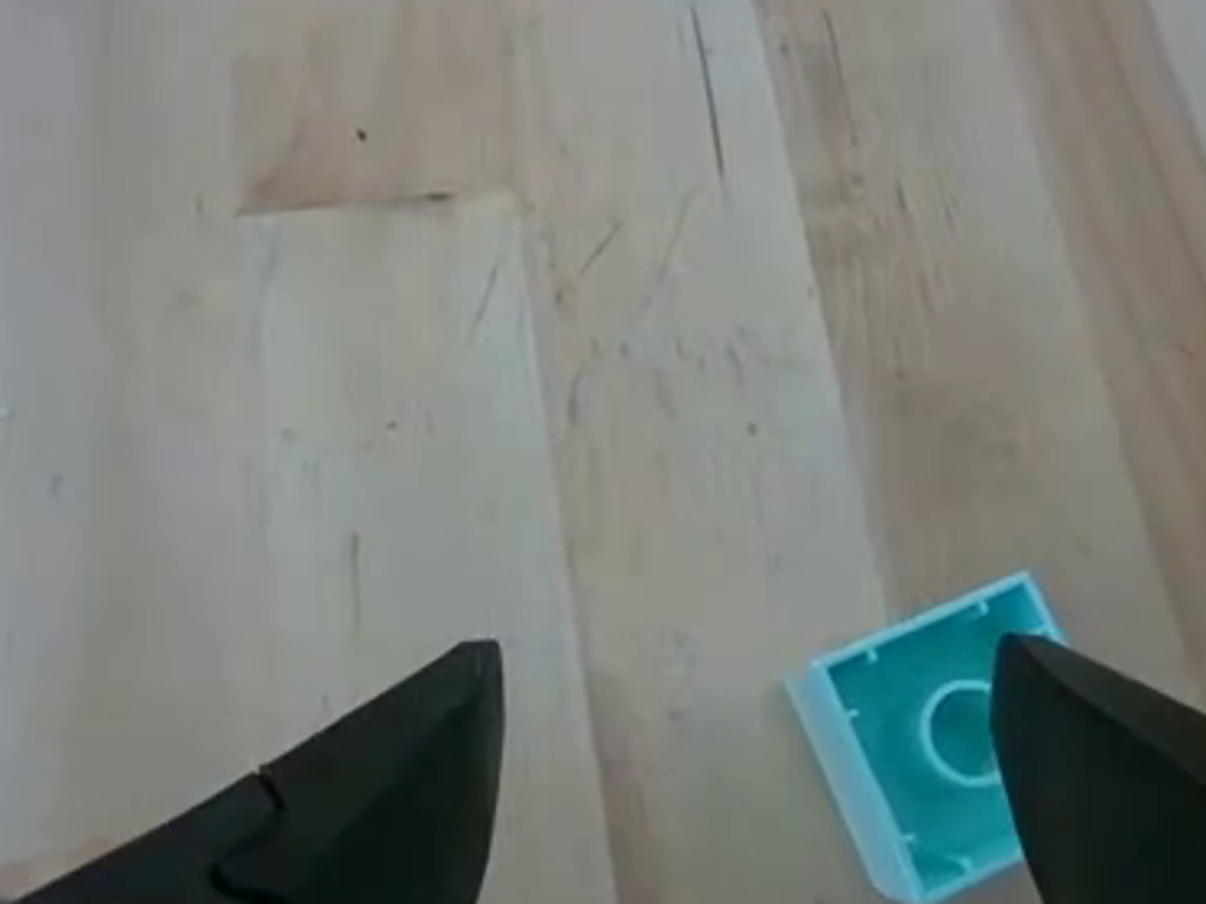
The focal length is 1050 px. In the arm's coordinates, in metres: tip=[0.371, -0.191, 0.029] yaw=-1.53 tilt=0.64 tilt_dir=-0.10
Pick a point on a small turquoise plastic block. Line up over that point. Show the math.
Small turquoise plastic block: pixel (893, 698)
Going straight down, the gripper lands at: (703, 713)
Error right in the picture ≈ 0.021 m
Error up in the picture ≈ 0.000 m
Picture right, in the arm's axes = (cos(yaw), sin(yaw)) = (cos(-1.53), sin(-1.53)) = (0.041, -0.999)
Picture up, in the arm's axes = (-sin(yaw), cos(yaw)) = (0.999, 0.041)
Move = error right × picture right + error up × picture up = 0.021 × (0.041, -0.999) + 0.000 × (0.999, 0.041) = (0.001, -0.021) m
Goal = tip + move = (0.371, -0.191) + (0.001, -0.021) = (0.372, -0.212) m
Length of the move = √(0.001² + (-0.021)²) = 0.021 m
Lined up already (within 0.02 m)? 0.021 ≥ 0.02, so no
